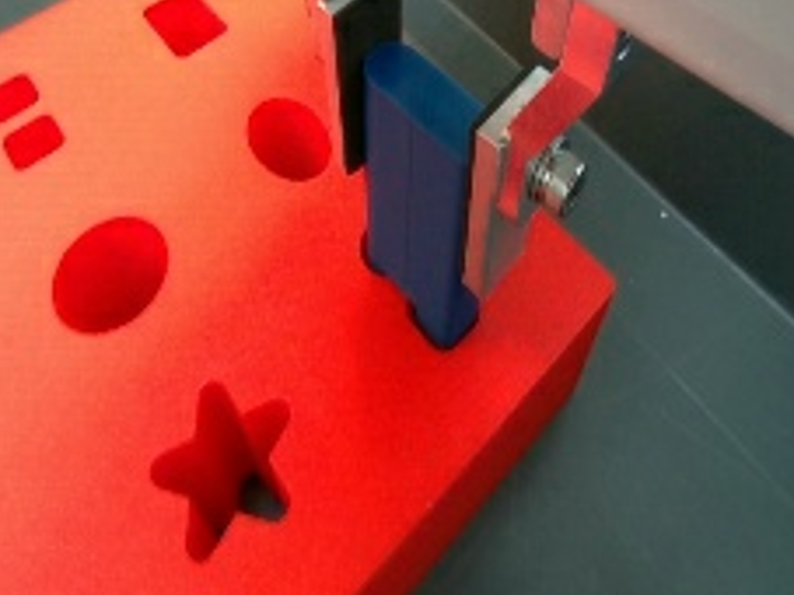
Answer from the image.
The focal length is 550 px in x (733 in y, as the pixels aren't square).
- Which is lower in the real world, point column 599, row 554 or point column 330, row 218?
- Point column 599, row 554.
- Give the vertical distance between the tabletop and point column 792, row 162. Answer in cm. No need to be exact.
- 4 cm.
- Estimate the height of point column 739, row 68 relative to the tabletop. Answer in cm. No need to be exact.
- 14 cm.
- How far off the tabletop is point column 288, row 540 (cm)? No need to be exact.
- 5 cm.
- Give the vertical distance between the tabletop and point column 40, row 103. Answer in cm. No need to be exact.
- 5 cm.
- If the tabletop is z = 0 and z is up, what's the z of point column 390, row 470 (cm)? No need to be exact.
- 5 cm.
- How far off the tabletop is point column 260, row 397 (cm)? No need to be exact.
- 5 cm.
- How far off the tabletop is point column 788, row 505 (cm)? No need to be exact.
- 0 cm.
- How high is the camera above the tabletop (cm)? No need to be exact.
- 18 cm.
